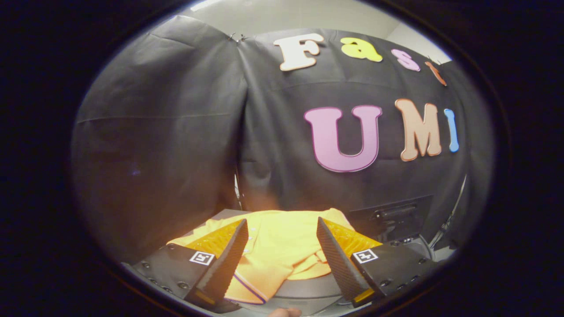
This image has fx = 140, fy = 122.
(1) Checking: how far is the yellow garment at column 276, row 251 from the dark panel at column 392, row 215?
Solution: Approximately 0.390 m.
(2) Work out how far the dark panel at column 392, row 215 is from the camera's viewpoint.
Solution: Approximately 0.342 m.
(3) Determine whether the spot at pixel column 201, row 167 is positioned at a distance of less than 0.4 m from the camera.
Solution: No.
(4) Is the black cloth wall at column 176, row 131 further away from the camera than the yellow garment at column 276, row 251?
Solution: Yes.
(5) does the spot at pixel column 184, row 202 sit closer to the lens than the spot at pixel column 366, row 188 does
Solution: Yes.
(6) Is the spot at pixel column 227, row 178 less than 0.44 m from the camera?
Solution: No.
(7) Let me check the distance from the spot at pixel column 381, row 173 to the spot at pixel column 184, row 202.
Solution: Approximately 0.884 m.
